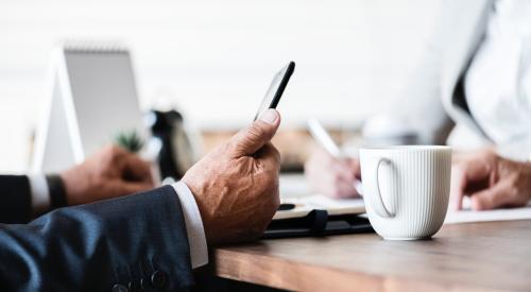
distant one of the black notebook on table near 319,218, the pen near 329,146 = The pen
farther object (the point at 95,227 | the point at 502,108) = The point at 502,108
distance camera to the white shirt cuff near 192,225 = 1116 millimeters
